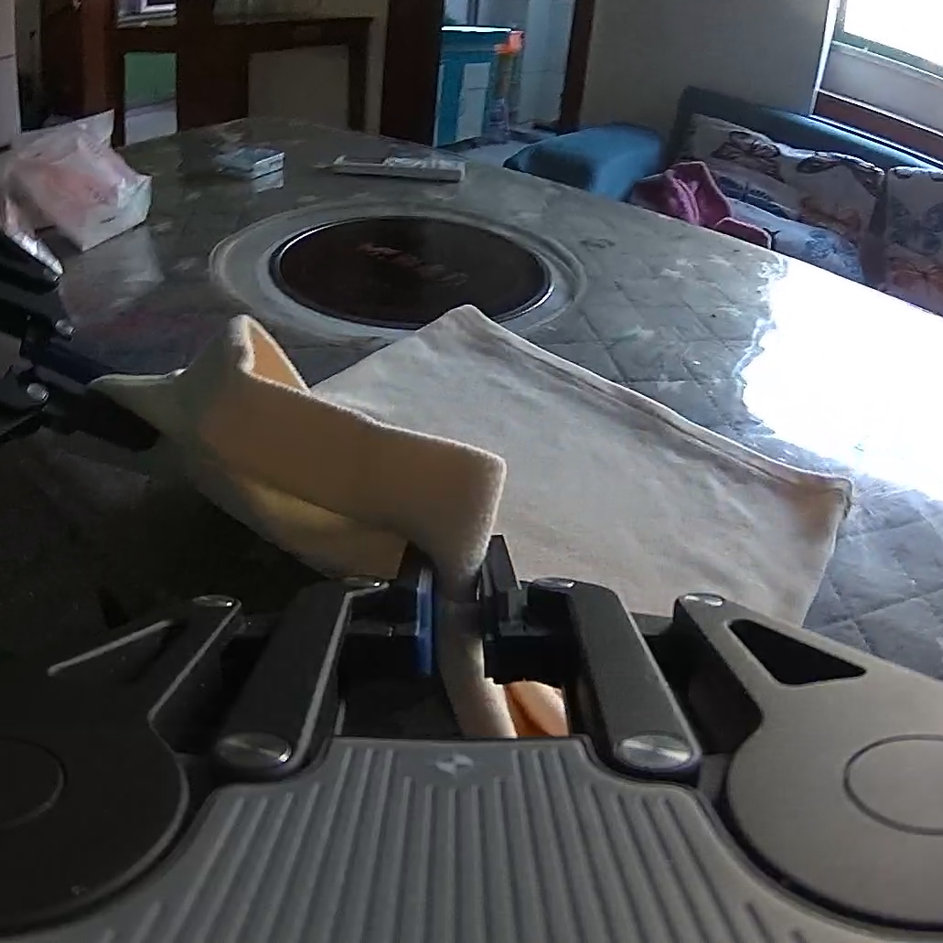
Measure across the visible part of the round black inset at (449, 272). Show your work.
Actual span ≈ 24.2 cm
Opposite edges: (271, 272), (550, 272)
Span in the image = 550 - 271 = 279 px
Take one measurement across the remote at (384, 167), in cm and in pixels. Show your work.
Actual span ≈ 16.3 cm
Opposite edges: (330, 165), (464, 170)
Span in the image = √((464 - 330)² + (170 - 165)²) = 134 px
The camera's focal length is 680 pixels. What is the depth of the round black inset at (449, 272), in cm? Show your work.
Distance = focal length × actual span / span in the image = 680 × 24.2 / 279 = 59.0 cm
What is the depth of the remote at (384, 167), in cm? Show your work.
Distance = focal length × actual span / span in the image = 680 × 16.3 / 134 = 82.7 cm
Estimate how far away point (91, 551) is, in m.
0.278
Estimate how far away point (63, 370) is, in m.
0.227
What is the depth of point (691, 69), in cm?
195.7
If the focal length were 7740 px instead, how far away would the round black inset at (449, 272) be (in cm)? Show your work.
Distance = focal length × actual span / span in the image = 7740 × 24.2 / 279 = 671.4 cm
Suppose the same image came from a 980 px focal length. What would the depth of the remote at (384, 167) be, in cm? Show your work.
Distance = focal length × actual span / span in the image = 980 × 16.3 / 134 = 119.2 cm
